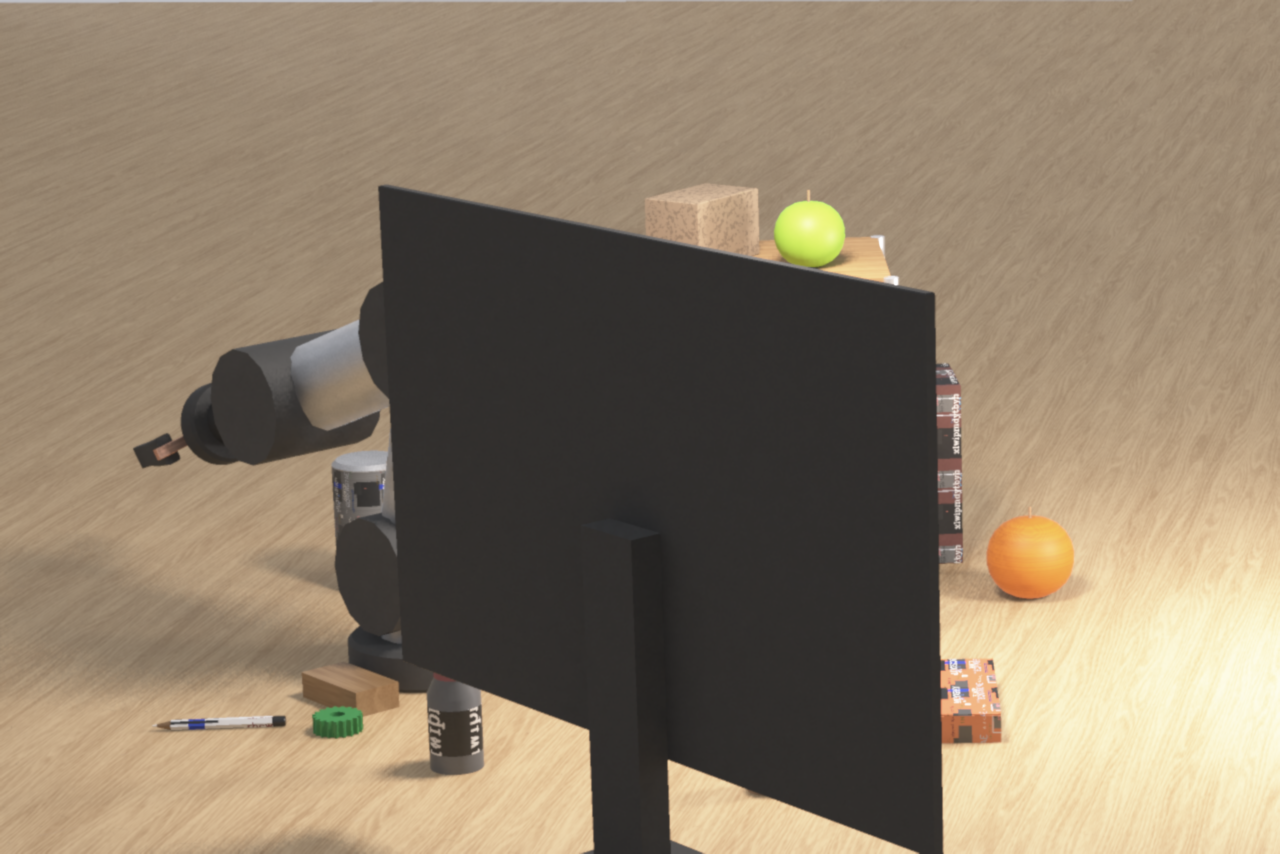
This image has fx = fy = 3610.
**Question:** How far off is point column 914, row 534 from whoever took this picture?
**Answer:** about 2.22 m

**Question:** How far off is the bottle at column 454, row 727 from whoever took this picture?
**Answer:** about 2.80 m

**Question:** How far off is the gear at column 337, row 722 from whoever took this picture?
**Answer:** about 2.91 m

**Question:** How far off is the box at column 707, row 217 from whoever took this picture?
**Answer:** about 3.07 m

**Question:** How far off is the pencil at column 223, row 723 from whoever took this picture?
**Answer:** about 2.94 m

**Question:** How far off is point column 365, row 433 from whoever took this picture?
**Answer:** about 3.12 m

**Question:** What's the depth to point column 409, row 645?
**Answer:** about 2.70 m

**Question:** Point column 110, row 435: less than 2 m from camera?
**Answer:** no

